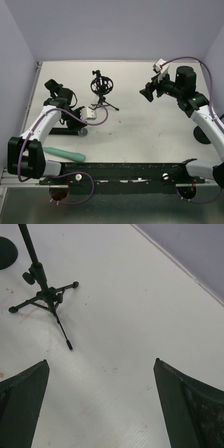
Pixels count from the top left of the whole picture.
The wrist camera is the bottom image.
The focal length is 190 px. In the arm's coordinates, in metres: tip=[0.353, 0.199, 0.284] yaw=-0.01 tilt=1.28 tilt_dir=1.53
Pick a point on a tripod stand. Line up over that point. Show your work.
Tripod stand: at (45, 296)
Going straight down, the gripper lands at: (93, 400)
Gap right in the image ≈ -0.104 m
Gap up in the image ≈ 0.190 m
Image right, in the arm's axes = (cos(yaw), sin(yaw)) = (cos(-0.01), sin(-0.01)) = (1.000, -0.010)
Image up, in the arm's axes = (-sin(yaw), cos(yaw)) = (0.010, 1.000)
Move = gap right × image right + gap up × image up = -0.104 × (1.000, -0.010) + 0.190 × (0.010, 1.000) = (-0.102, 0.191) m
Goal = tip + move = (0.353, 0.199) + (-0.102, 0.191) = (0.251, 0.390) m
Length of the move = √((-0.102)² + 0.191²) = 0.217 m
Already lined up (within 0.02 m)? 0.217 ≥ 0.02, so no
